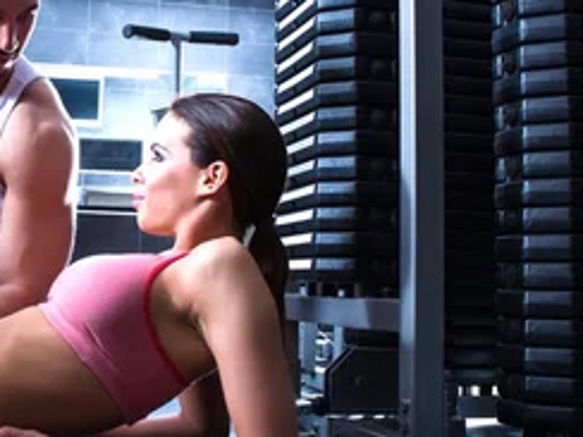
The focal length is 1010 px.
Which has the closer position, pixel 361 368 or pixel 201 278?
pixel 201 278

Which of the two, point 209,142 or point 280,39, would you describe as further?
point 280,39

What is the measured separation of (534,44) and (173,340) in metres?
0.85

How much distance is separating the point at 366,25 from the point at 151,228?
710 mm

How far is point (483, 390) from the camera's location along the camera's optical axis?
2511mm

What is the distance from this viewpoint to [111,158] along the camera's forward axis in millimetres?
4571

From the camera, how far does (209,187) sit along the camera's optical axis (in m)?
1.47

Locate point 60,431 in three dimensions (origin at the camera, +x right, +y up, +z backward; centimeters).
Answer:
(-31, -29, -135)

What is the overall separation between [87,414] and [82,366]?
0.07 metres

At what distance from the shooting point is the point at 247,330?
127 cm

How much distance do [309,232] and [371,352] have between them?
1.02 ft

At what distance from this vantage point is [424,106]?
5.71 ft

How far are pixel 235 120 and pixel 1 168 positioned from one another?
0.52 metres

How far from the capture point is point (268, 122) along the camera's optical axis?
1.52 m

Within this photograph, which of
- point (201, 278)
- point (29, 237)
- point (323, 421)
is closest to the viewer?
point (201, 278)

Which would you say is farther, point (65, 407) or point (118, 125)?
point (118, 125)

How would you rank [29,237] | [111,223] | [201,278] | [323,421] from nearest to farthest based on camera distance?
[201,278] → [29,237] → [323,421] → [111,223]

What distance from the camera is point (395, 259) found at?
6.52ft

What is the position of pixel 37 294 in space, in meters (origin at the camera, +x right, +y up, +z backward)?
(-0.44, -0.13, -1.70)

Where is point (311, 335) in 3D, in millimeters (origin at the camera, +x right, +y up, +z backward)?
(53, -331, -2900)

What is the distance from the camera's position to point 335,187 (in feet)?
6.49

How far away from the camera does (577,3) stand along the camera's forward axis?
1.75 m

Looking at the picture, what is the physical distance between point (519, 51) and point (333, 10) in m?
0.40
